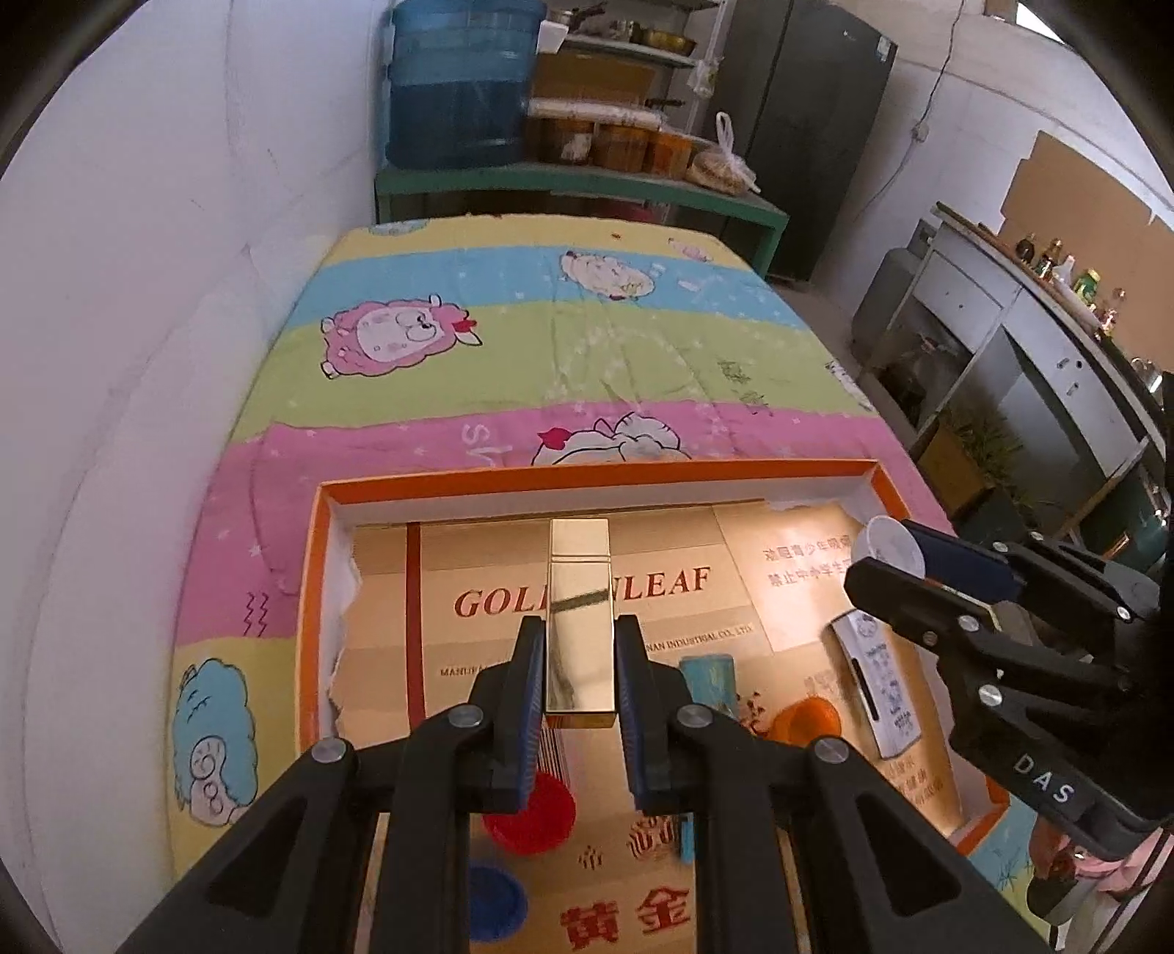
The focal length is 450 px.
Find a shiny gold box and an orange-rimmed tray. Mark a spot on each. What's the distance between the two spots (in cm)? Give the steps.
Shiny gold box: pixel (579, 624), depth ≈ 11.8 cm
Orange-rimmed tray: pixel (587, 473), depth ≈ 19.5 cm
Offset across the image ≈ 4.7 cm
Depth offset = 19.5 − 11.8 = 7.7 cm
Total distance = √(offset across the image² + depth offset²) = √(4.7² + 7.7²) = 9.0 cm
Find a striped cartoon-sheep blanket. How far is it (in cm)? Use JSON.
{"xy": [557, 352], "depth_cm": 29.4}
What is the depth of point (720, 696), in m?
0.154
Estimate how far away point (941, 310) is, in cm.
89.2
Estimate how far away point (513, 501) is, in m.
0.198
